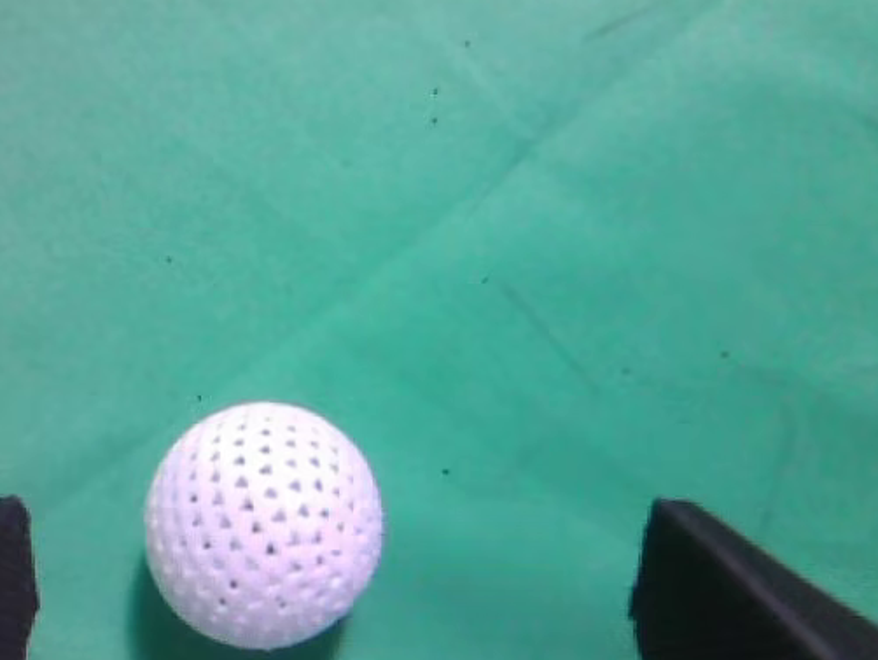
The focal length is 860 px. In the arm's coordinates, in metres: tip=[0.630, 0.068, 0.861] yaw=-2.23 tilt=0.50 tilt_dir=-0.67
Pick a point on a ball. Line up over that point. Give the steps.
Ball: pixel (264, 512)
Going straight down, the gripper lands at: (340, 555)
Gap right in the picture ≈ -0.012 m
Gap up in the picture ≈ 0.007 m
Picture right, in the arm's axes = (cos(yaw), sin(yaw)) = (cos(-2.23), sin(-2.23)) = (-0.612, -0.790)
Picture up, in the arm's axes = (-sin(yaw), cos(yaw)) = (0.790, -0.612)
Move = gap right · picture right + gap up · picture up = -0.012 · (-0.612, -0.790) + 0.007 · (0.790, -0.612) = (0.013, 0.005) m
New position = tip + move = (0.630, 0.068) + (0.013, 0.005) = (0.643, 0.073) m
Length of the move = √(0.013² + 0.005²) = 0.014 m
Lined up before moving (within 0.02 m)? 0.014 < 0.02, so yes
